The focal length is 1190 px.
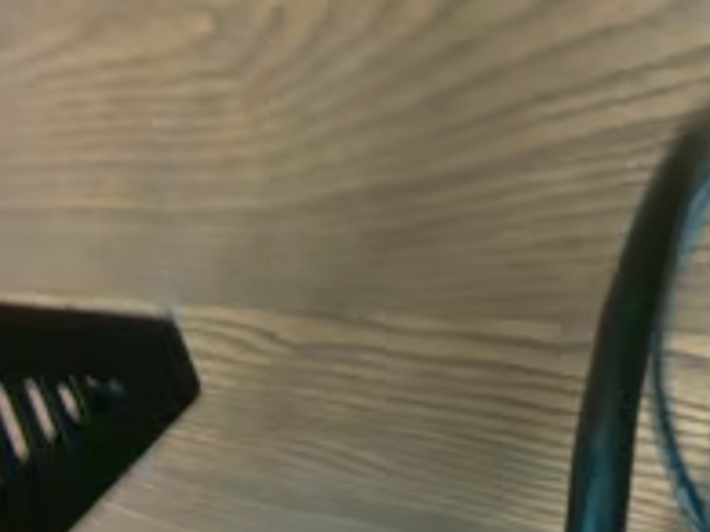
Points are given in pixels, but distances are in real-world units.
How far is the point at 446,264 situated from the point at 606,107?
8.7cm

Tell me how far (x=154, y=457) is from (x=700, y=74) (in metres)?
0.310

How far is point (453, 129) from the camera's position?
0.426 meters

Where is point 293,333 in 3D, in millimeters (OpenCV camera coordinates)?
(-22, 26, 489)

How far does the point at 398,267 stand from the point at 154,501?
180mm

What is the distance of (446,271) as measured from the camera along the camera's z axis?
0.434m

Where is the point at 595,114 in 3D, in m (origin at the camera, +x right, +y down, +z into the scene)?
(0.080, -0.050, 0.385)

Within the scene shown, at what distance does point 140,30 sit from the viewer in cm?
54.1

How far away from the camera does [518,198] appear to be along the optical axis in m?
0.409

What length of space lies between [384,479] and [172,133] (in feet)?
0.581

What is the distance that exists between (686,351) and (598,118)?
0.269 feet

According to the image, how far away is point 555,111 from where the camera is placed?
0.396 metres

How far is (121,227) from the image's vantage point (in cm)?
55.8

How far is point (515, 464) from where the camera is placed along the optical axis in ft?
1.375

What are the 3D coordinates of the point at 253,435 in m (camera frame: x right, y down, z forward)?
(-0.039, 0.069, 0.510)

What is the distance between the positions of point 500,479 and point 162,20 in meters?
0.248

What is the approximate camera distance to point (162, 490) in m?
0.551

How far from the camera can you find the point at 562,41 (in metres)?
0.392
